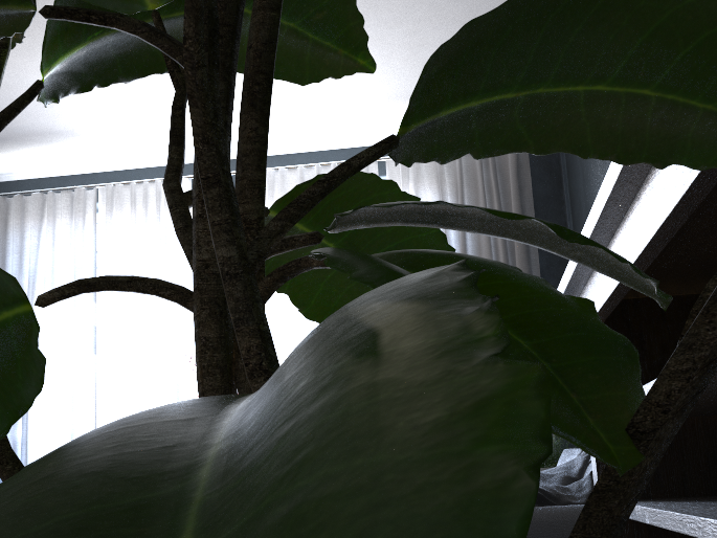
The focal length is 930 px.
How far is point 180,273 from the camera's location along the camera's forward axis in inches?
242

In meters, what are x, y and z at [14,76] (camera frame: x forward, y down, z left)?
(5.17, -1.08, 1.93)

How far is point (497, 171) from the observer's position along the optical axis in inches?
239

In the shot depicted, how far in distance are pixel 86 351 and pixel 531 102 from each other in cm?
611

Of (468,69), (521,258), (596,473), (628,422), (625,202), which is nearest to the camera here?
(628,422)

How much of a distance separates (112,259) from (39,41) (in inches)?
73.1

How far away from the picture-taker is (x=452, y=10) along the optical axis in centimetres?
473

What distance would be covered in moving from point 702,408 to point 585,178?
3230mm

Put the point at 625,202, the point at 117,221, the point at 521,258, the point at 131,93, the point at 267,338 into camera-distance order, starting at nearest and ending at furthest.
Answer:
the point at 267,338, the point at 625,202, the point at 131,93, the point at 521,258, the point at 117,221

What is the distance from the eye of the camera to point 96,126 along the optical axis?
5.93m

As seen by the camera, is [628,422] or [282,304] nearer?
[628,422]

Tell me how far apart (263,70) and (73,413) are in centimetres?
598

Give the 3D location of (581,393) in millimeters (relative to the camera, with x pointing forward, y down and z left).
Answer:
(309, 41, -74)

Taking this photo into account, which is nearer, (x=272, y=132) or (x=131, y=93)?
(x=131, y=93)

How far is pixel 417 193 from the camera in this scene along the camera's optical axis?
6.07m

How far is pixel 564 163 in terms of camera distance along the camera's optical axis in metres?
6.07

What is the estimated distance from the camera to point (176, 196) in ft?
1.48

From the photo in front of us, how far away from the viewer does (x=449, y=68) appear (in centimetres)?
38

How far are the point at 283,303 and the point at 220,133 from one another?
5.74 m

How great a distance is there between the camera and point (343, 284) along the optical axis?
2.06ft

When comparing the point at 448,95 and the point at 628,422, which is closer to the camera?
the point at 628,422

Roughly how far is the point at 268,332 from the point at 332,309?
0.30 meters

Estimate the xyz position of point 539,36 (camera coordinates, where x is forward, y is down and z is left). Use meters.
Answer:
(0.39, -0.10, -0.08)
